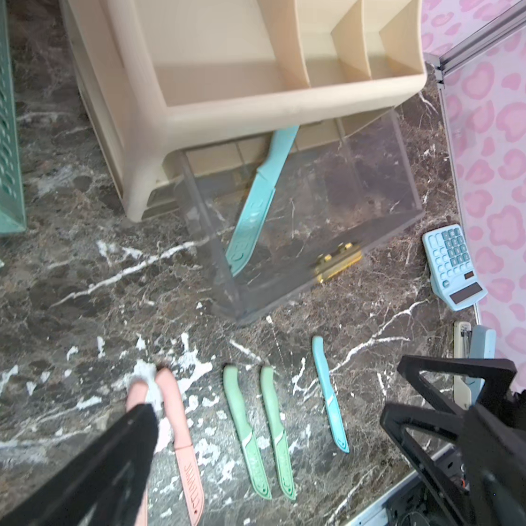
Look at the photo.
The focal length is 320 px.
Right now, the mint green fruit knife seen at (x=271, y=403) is 13.8 inches from the gripper tips.
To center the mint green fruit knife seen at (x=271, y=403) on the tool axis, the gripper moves 1.8 inches to the left and 10.7 inches down.
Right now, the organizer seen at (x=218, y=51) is 7.1 inches from the gripper tips.
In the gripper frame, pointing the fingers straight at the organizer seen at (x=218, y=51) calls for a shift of 2.0 inches to the left and 3.9 inches up.
